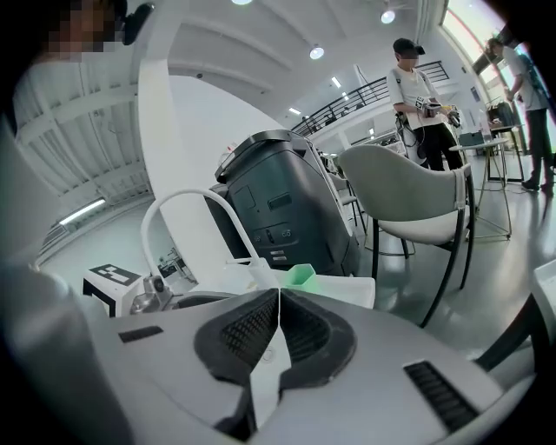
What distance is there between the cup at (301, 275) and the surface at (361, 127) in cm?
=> around 604.4 cm
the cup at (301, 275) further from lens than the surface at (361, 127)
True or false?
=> false
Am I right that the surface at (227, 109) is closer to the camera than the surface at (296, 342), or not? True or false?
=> false
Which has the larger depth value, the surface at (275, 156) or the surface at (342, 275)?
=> the surface at (342, 275)
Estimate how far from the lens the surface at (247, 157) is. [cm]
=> around 61.0 cm
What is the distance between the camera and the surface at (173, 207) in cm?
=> around 54.4 cm
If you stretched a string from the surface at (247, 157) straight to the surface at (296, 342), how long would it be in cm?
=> around 70.0 cm
